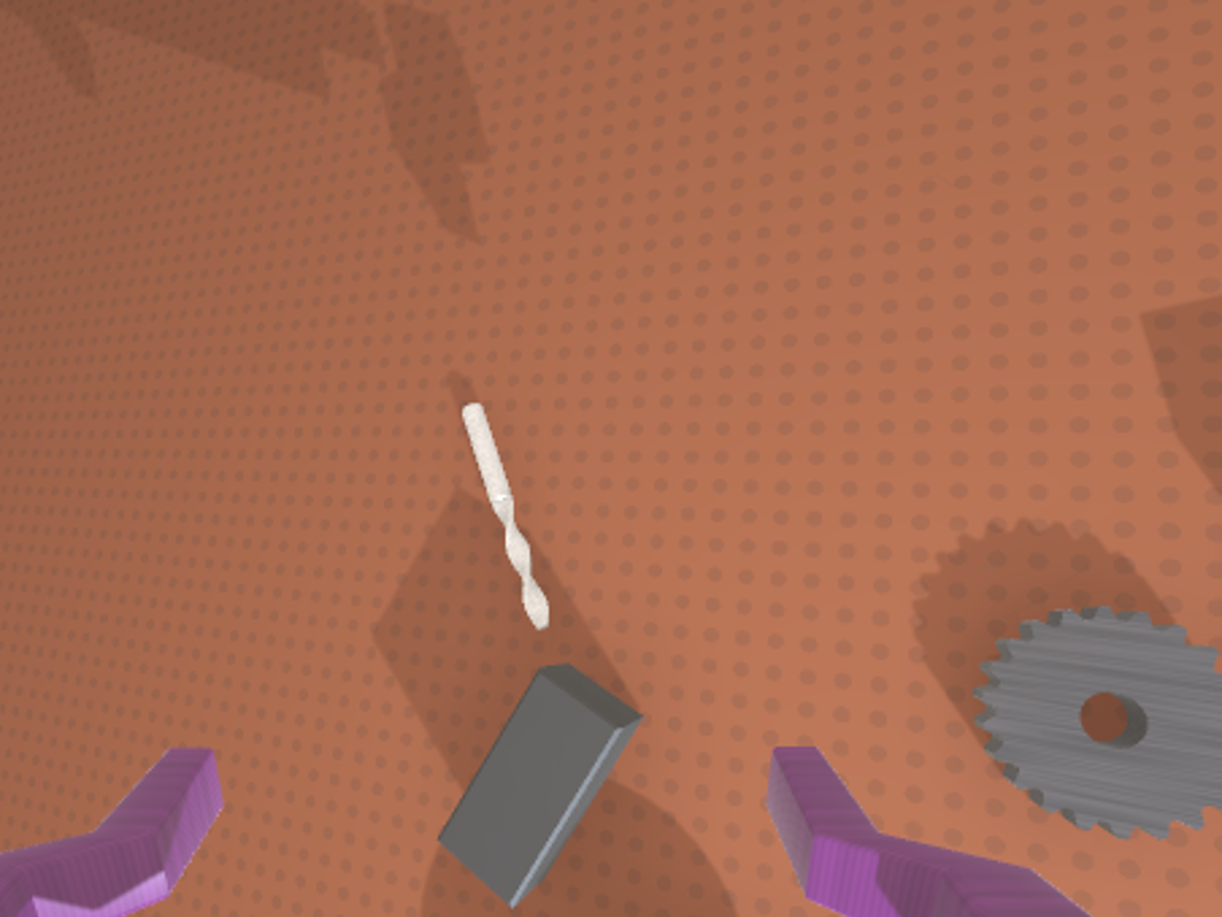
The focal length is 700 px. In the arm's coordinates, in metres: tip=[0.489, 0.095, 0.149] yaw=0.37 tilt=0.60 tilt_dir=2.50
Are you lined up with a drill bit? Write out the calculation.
Drill bit: pixel (506, 512)
Where the gripper would land, going straight down: (592, 730)
Error right in the image: about -0.036 m
Error up in the image: about 0.069 m
Image right, in the arm's axes = (cos(yaw), sin(yaw)) = (cos(0.37), sin(0.37)) = (0.932, 0.362)
Image up, in the arm's axes = (-sin(yaw), cos(yaw)) = (-0.362, 0.932)
Move = error right * image right + error up * image up = -0.036 * (0.932, 0.362) + 0.069 * (-0.362, 0.932) = (-0.059, 0.051) m
Goal = tip + move = (0.489, 0.095) + (-0.059, 0.051) = (0.430, 0.146) m
Length of the move = sqrt((-0.059)^2 + 0.051^2) = 0.078 m
Lined up (within 0.02 m)? 0.078 >= 0.02, so no
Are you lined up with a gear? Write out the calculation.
Gear: pixel (1153, 742)
Where the gripper would land, going straight down: (592, 730)
Error right in the image: about 0.135 m
Error up in the image: about 0.000 m
Image right, in the arm's axes = (cos(yaw), sin(yaw)) = (cos(0.37), sin(0.37)) = (0.932, 0.362)
Image up, in the arm's axes = (-sin(yaw), cos(yaw)) = (-0.362, 0.932)
Move = error right * image right + error up * image up = 0.135 * (0.932, 0.362) + 0.000 * (-0.362, 0.932) = (0.126, 0.049) m
Goal = tip + move = (0.489, 0.095) + (0.126, 0.049) = (0.615, 0.144) m
Length of the move = sqrt(0.126^2 + 0.049^2) = 0.135 m
Lined up (within 0.02 m)? 0.135 >= 0.02, so no
